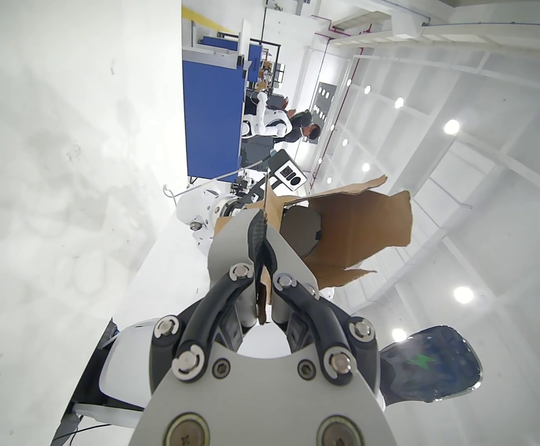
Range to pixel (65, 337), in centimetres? Somewhere near 25.0 centimetres.
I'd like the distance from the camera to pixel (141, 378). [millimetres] Depth: 407 millimetres.
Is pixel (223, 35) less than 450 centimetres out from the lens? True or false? True.
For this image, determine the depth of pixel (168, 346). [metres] Depth: 0.068 metres.
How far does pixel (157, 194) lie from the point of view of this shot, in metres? Roughly 0.484 metres.
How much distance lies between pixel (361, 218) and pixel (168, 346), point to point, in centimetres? That's roughly 19.8 centimetres.
